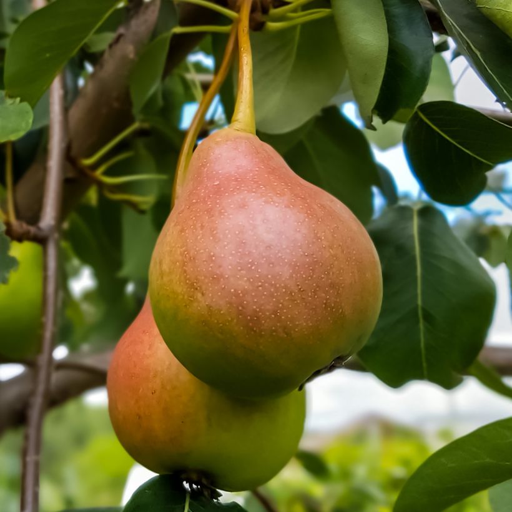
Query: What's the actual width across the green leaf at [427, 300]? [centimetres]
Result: 4
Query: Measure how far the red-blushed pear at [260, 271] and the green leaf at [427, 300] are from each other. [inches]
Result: 6
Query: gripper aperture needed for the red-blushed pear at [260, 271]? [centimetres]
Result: 7
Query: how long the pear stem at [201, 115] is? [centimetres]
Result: 6
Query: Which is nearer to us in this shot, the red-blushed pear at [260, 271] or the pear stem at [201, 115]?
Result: red-blushed pear
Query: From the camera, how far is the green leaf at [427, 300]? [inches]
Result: 16
